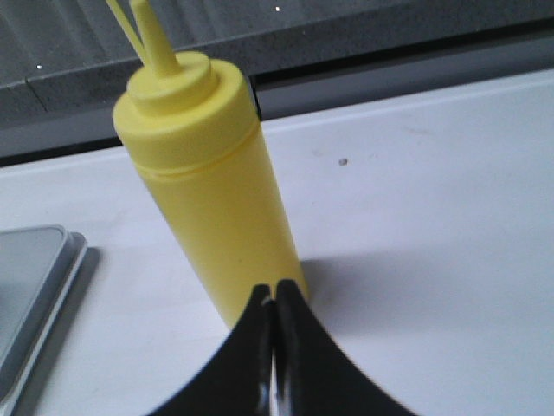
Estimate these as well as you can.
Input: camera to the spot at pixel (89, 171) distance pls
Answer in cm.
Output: Approx. 47.4 centimetres.
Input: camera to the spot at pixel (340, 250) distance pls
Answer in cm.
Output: Approx. 32.0 centimetres.
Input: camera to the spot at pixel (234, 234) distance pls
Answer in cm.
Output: Approx. 21.8 centimetres.
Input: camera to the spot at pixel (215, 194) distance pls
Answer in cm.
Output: Approx. 19.8 centimetres.
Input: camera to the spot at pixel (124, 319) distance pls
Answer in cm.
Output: Approx. 31.6 centimetres.
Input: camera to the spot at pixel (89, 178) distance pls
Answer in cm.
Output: Approx. 46.4 centimetres.
